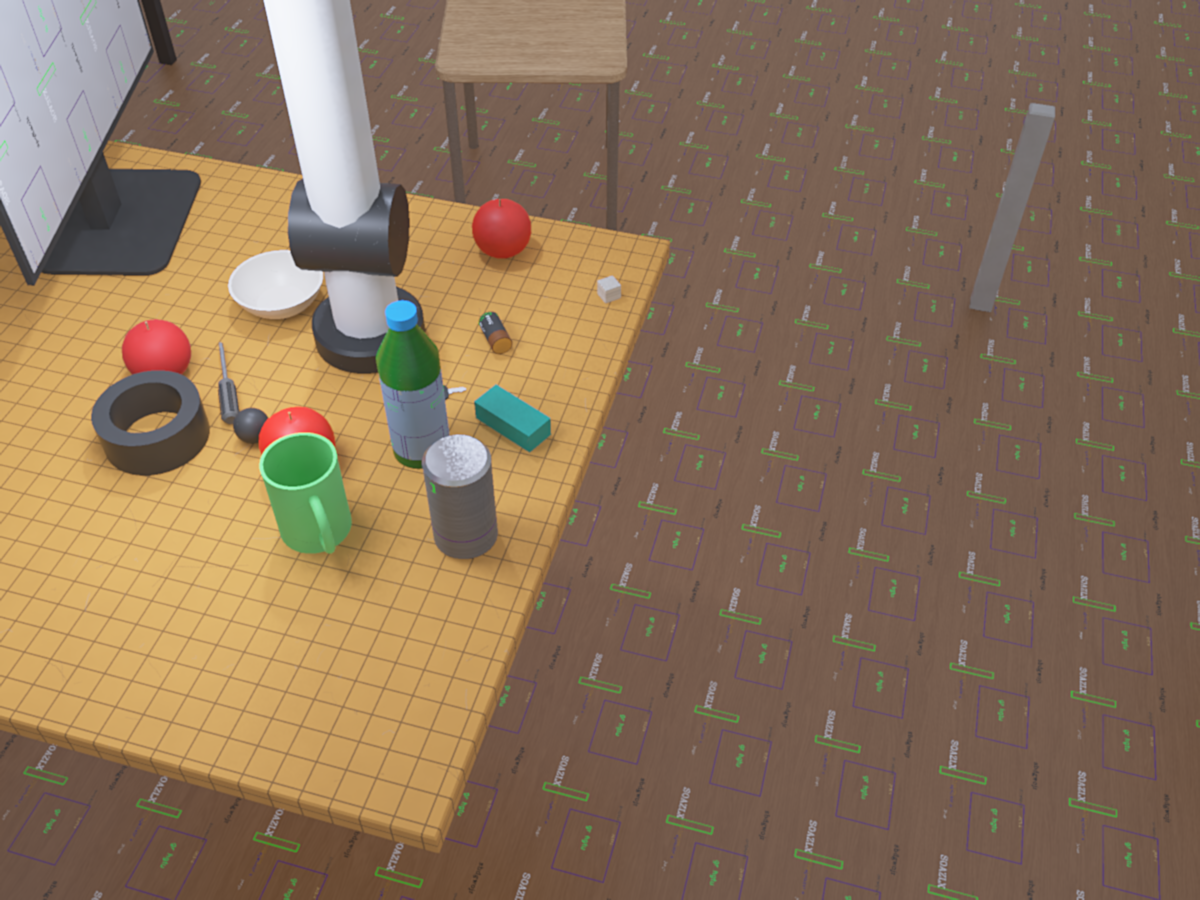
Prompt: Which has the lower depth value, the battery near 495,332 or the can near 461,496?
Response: can

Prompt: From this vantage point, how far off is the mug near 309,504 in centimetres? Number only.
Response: 116

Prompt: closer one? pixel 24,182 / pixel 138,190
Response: pixel 24,182

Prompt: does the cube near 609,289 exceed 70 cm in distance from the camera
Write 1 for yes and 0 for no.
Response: 1

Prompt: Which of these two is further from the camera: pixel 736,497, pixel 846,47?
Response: pixel 846,47

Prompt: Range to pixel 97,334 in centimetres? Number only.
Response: 144

